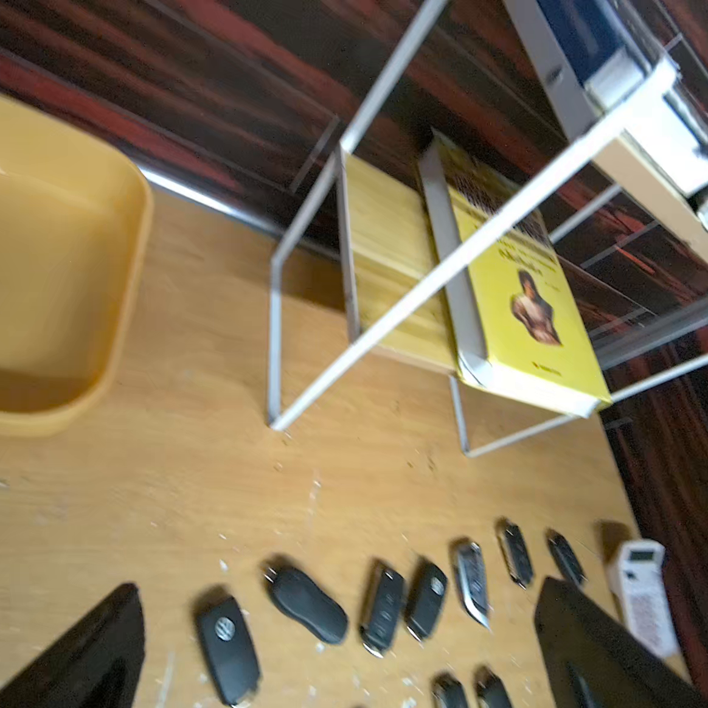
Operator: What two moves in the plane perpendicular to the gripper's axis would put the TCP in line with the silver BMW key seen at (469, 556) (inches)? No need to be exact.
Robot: 6 inches right, then 12 inches down.
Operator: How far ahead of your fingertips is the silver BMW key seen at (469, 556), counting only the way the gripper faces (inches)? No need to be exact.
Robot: 10 inches.
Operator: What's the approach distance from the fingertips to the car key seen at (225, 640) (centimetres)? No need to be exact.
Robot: 12 centimetres.
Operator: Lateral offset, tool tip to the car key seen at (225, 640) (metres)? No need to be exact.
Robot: 0.08 metres left.
